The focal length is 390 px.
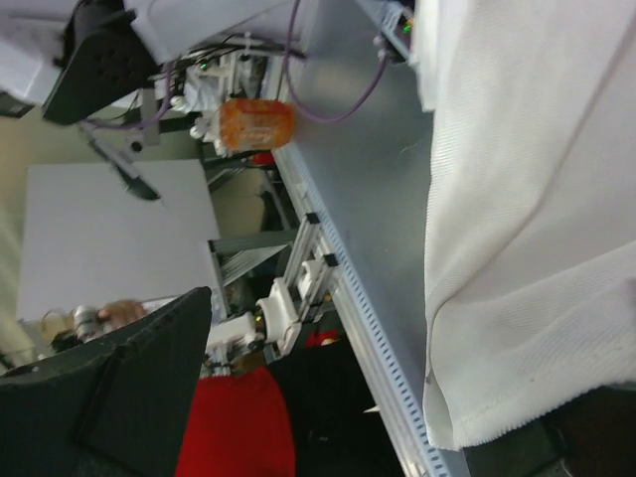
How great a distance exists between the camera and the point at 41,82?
0.38 m

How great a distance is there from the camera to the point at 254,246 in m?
2.44

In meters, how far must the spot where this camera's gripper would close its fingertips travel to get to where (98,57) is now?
0.36

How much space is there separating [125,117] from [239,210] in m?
1.87

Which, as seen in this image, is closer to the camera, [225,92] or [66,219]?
[225,92]

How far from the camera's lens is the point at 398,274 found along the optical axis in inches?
22.78

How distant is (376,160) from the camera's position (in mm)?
592

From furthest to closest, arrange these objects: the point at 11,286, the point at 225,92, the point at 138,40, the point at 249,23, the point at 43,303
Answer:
the point at 11,286 → the point at 43,303 → the point at 225,92 → the point at 249,23 → the point at 138,40

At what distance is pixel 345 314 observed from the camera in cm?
75.8

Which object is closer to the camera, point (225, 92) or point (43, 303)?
point (225, 92)

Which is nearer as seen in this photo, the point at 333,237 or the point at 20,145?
the point at 333,237

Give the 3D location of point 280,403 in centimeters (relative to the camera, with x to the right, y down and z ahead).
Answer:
(-9.8, 38.2, 92.0)

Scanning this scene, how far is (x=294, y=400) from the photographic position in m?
0.94

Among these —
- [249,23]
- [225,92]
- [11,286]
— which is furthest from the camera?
[11,286]

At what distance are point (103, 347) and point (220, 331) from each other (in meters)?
0.92

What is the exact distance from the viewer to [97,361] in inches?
3.01

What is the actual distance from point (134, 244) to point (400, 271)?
2078 mm

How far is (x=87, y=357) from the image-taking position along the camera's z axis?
0.08 m

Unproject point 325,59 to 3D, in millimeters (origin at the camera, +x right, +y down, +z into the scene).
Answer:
(6, -329, 693)

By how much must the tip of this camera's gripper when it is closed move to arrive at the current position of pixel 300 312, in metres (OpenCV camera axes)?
(-0.048, 0.143, 0.760)

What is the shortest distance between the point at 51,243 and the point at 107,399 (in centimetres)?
255.5

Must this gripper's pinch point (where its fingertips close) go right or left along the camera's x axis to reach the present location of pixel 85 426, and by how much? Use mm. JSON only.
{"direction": "left", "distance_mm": 40}

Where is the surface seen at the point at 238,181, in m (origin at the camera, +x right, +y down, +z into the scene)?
(-0.683, -0.499, 3.166)

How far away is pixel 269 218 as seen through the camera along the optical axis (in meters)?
3.14

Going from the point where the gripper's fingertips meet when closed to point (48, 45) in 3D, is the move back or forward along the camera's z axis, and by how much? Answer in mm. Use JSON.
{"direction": "forward", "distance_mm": 234}

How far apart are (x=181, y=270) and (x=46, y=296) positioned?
676mm

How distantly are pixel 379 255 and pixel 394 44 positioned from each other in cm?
30.5
